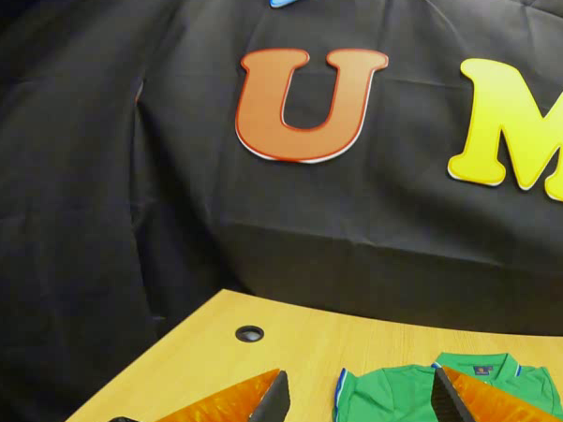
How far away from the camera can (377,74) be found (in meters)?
0.509

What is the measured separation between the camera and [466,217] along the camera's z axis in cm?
44.9

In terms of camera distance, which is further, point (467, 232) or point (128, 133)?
point (128, 133)

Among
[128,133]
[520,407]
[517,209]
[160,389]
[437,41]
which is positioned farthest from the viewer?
[128,133]

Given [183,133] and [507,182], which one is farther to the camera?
[183,133]

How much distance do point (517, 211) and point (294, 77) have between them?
527 millimetres

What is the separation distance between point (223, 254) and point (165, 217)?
0.178m

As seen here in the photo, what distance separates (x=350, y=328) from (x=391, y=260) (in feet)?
0.546

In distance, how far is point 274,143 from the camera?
58.6 centimetres

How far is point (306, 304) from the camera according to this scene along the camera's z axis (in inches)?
23.45

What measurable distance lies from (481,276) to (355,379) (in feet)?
1.049

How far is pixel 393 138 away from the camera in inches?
19.76

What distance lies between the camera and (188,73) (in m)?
0.606

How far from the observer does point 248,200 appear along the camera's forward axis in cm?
60.9

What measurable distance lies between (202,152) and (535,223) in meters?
0.684

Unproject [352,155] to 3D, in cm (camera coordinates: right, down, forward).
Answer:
(12.5, -11.7, 53.2)

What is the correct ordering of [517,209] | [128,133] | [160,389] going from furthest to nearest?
[128,133]
[517,209]
[160,389]

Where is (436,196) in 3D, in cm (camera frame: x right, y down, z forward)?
(26.5, -3.4, 47.1)

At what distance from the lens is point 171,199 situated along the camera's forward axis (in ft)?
2.177

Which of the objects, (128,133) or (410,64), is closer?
(410,64)

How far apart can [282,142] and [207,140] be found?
0.565ft

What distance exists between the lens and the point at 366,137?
522 mm

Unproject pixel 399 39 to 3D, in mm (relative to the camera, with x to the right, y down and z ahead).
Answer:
(201, -414, 491)
